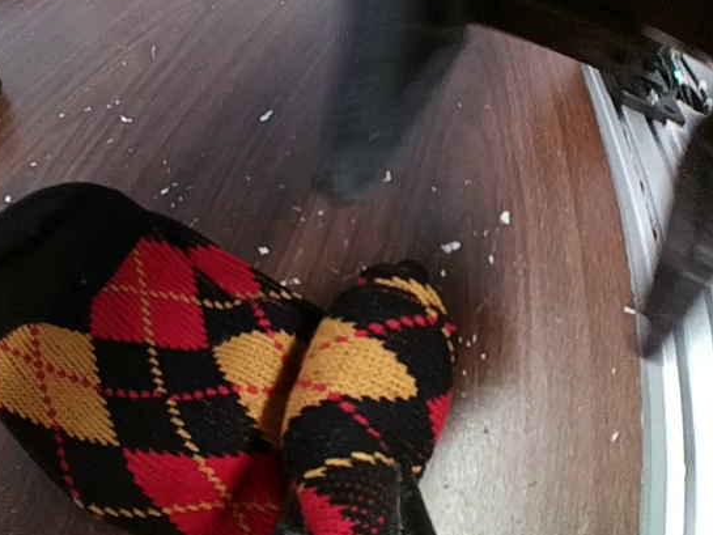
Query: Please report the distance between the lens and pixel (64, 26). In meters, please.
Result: Pixel (64, 26) sits about 0.226 m away.
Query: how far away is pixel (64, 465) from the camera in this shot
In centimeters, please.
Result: That's 9.0 cm.
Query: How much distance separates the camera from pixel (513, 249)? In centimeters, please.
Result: Approximately 17.0 cm.
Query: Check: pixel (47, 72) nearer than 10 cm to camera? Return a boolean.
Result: False
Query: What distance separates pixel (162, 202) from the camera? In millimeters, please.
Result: Maybe 157 mm.
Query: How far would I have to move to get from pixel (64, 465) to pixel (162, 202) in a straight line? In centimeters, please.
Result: Just about 10.3 cm.
